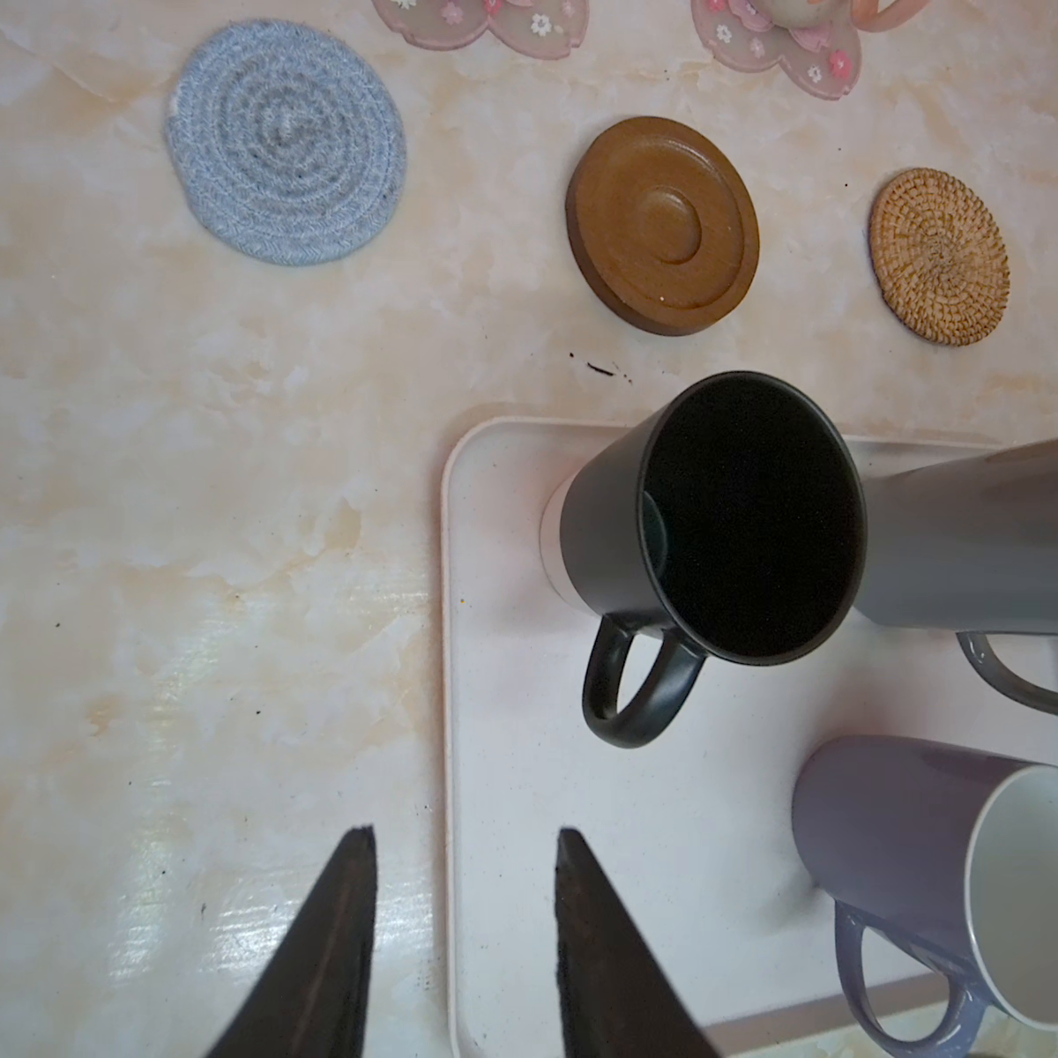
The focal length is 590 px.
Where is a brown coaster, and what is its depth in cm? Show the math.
Location: (661, 218)
Edges: (597, 137), (724, 314)
Apparent span = √((724 − 597)² + (314 − 137)²) = 218 px
True span ≈ 10.8 cm
Distance = focal length × true span ÷ apparent span = 590 × 10.8 ÷ 218 = 29.2 cm
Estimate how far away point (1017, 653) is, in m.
0.348
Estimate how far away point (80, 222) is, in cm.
24.7
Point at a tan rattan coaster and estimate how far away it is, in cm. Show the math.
Location: (937, 248)
Edges: (911, 170), (966, 344)
Apparent span = √((966 − 911)² + (344 − 170)²) = 182 px
True span ≈ 10.7 cm
Distance = focal length × true span ÷ apparent span = 590 × 10.7 ÷ 182 = 34.7 cm
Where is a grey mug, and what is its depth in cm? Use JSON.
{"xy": [961, 850], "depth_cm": 21.8}
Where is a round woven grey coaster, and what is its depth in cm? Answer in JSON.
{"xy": [285, 137], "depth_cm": 26.8}
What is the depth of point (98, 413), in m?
0.241
